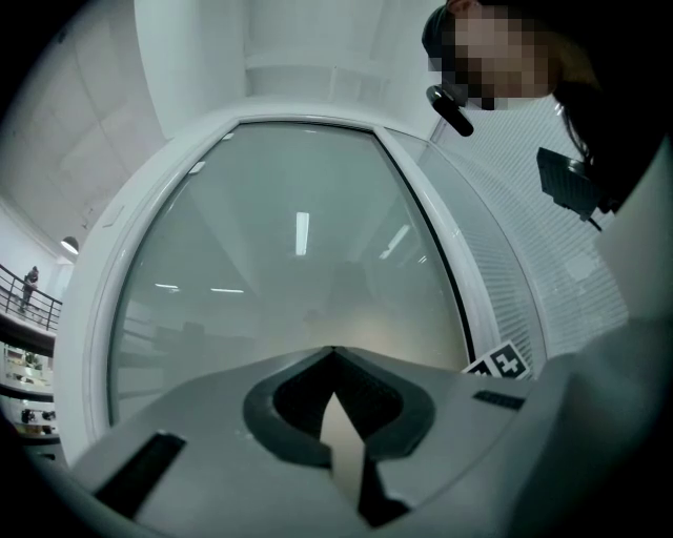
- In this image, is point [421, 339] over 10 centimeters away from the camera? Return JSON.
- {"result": true}
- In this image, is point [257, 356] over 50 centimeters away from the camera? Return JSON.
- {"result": false}
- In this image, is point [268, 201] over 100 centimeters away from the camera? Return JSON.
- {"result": false}
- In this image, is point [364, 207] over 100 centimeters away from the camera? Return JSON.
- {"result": false}
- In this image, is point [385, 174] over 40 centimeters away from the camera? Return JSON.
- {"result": true}
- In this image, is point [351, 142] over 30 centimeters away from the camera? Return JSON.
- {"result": true}
